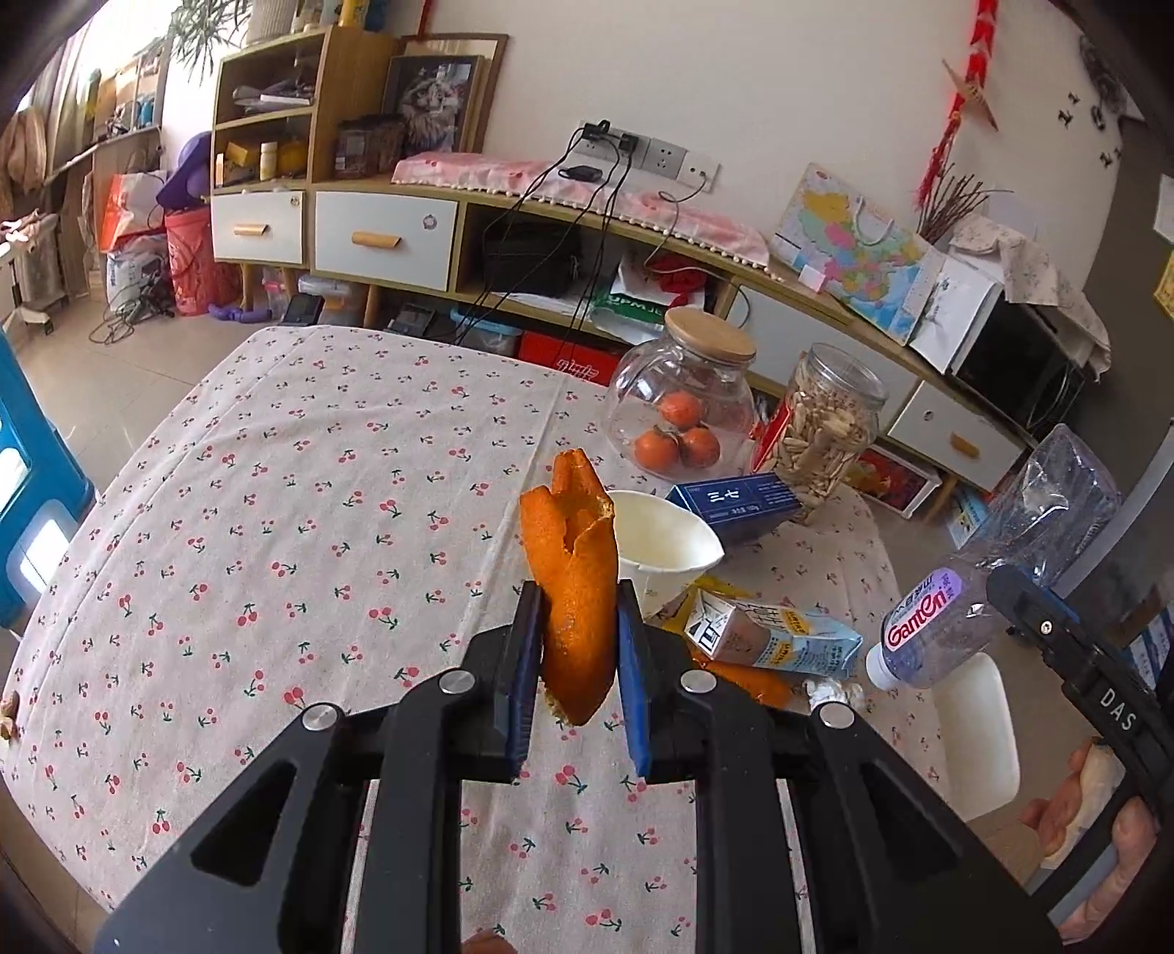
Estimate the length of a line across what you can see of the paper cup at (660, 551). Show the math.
True span ≈ 6.7 cm
Edges: (615, 491), (687, 586)
Span in the image = √((687 − 615)² + (586 − 491)²) = 119 px
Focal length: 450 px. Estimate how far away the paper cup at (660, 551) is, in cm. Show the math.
Depth = focal length × true span ÷ span in the image = 450 × 6.7 ÷ 119 = 25.3 cm
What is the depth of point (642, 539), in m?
0.257
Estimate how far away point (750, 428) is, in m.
0.399
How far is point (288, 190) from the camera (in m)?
0.708
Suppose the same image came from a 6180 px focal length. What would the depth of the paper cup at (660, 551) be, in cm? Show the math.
Depth = focal length × true span ÷ span in the image = 6180 × 6.7 ÷ 119 = 347.9 cm
